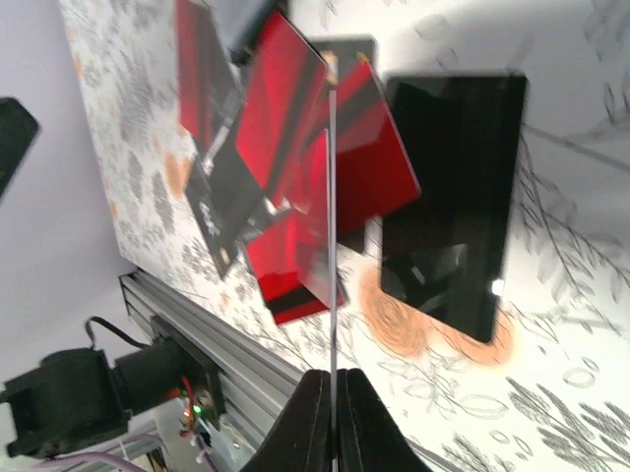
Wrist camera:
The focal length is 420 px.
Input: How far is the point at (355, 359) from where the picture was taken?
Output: 8.0 in.
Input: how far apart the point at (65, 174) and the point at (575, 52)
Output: 28.0 in.
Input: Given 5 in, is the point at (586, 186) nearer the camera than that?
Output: Yes.
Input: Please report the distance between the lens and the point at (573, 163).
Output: 4.1 in.
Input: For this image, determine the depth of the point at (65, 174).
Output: 25.8 in.
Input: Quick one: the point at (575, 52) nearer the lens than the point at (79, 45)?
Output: Yes.
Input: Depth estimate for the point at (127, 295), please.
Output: 27.4 in.
